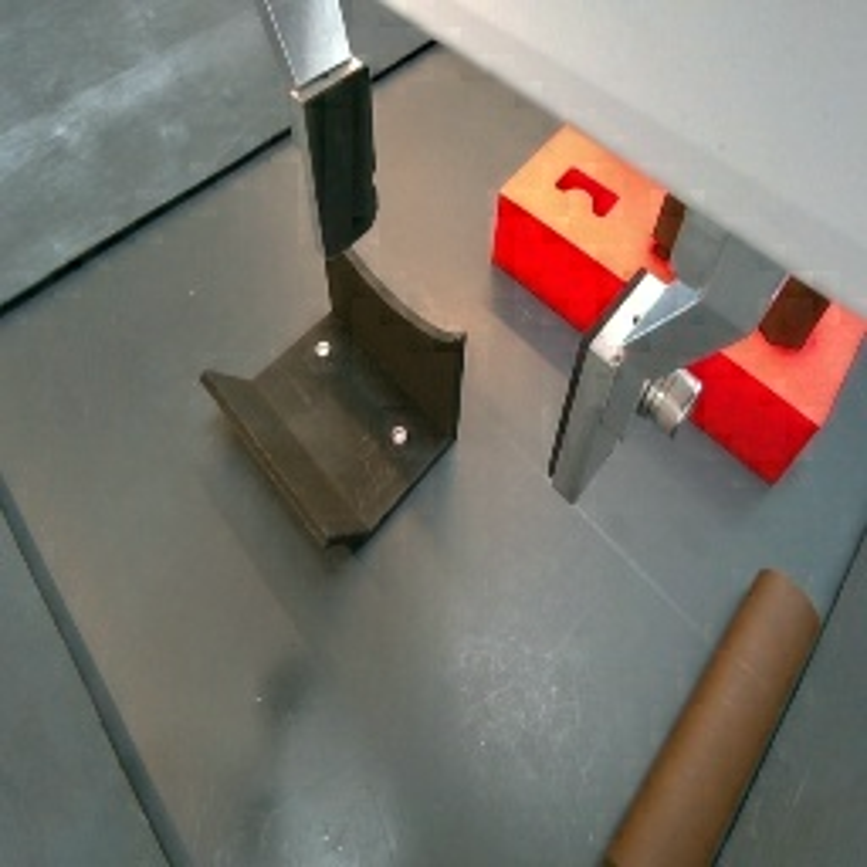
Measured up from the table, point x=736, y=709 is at 2.1 centimetres.
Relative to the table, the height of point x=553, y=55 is 24.9 centimetres.
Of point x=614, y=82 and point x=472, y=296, point x=472, y=296 is lower.
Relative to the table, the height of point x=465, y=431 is 0.0 centimetres.
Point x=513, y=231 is 3.0 centimetres above the table.
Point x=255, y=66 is 4.0 centimetres above the table.
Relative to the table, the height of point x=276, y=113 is 1.6 centimetres.
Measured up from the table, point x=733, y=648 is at 1.7 centimetres.
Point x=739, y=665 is 2.0 centimetres above the table.
